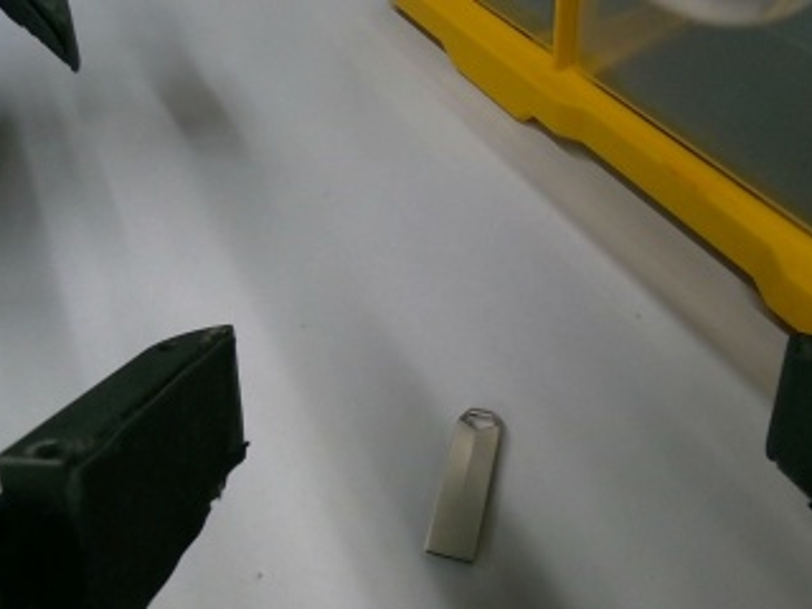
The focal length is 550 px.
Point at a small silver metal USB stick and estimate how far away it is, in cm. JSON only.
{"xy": [465, 485], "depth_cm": 14.5}
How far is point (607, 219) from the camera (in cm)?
19.4
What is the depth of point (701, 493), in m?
0.140
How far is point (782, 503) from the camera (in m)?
0.136
